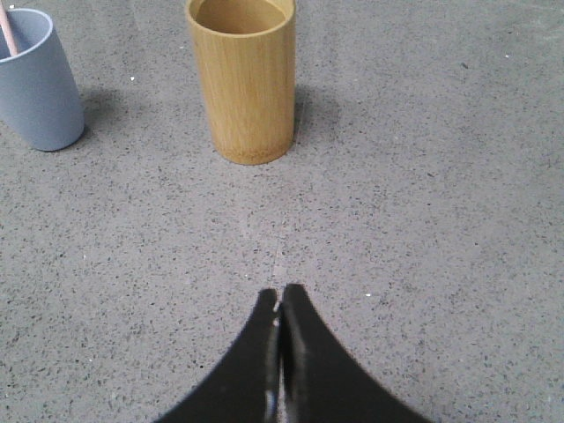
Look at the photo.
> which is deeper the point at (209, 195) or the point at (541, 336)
point at (209, 195)
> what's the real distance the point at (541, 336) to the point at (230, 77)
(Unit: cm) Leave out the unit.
28
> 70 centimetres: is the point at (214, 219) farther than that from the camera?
nope
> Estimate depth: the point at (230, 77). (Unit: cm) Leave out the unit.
32
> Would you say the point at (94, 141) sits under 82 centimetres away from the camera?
yep
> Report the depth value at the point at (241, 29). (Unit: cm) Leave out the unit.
37
